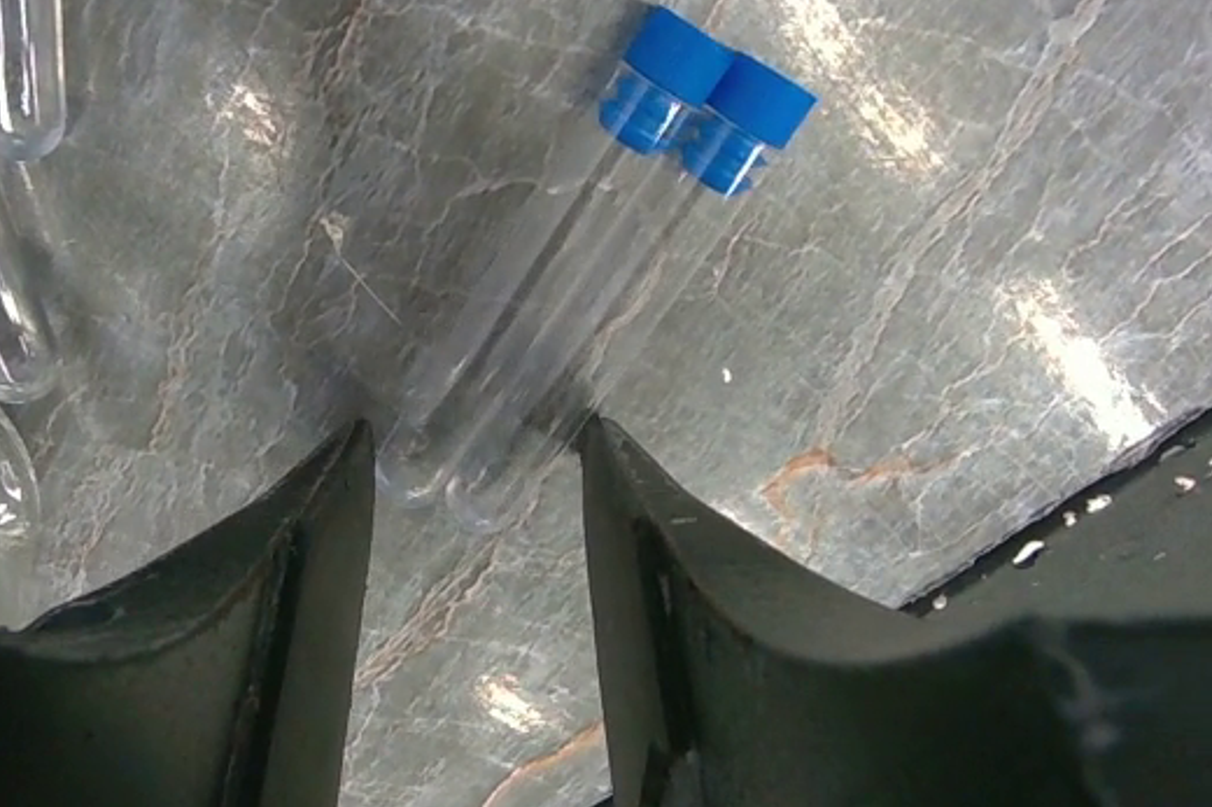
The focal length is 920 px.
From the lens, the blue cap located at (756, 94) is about 0.12 metres away.
